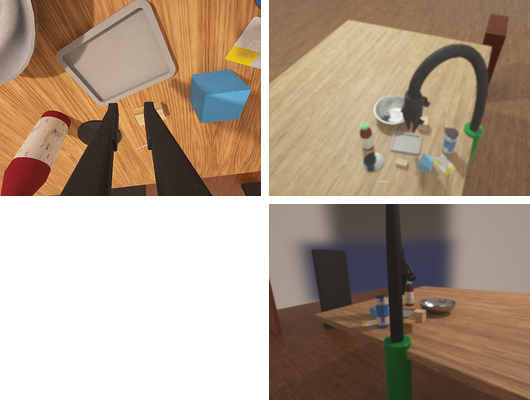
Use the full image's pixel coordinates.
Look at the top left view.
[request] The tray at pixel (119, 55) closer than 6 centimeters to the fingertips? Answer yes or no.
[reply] No.
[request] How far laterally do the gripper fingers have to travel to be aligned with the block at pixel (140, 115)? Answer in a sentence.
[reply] The side-to-side move that centers the gripper on the block at pixel (140, 115) is 1.9 centimeters right.
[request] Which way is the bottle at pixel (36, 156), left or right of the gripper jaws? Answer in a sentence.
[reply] To line up with the bottle at pixel (36, 156), the gripper must shift left.
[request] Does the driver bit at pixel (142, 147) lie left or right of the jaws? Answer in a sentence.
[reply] For alignment with the driver bit at pixel (142, 147), the direction of travel is right.
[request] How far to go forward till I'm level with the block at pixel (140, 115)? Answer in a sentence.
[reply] Looking down the gripper's axis, the fingertips are behind the block at pixel (140, 115) by 8.3 centimeters.
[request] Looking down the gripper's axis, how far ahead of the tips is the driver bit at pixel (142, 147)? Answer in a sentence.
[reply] Moving straight along its axis, the tool tip reaches the level of the driver bit at pixel (142, 147) after 9.3 centimeters.
